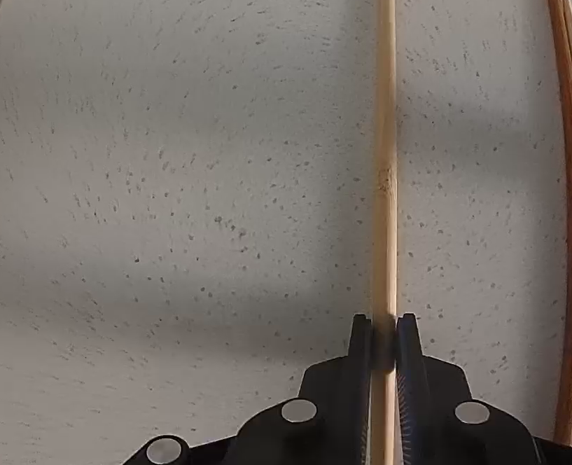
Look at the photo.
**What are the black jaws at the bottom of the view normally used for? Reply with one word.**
Gripping

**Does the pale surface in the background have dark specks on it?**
Yes, it is dotted with dark specks.

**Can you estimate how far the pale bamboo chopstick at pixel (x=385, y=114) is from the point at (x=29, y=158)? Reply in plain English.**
They're about 13.4 cm apart.

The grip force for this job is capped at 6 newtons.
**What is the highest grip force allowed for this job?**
The highest grip force allowed is 6 newtons.

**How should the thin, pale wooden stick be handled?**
Gently, without bending it.

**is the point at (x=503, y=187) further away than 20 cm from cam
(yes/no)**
no

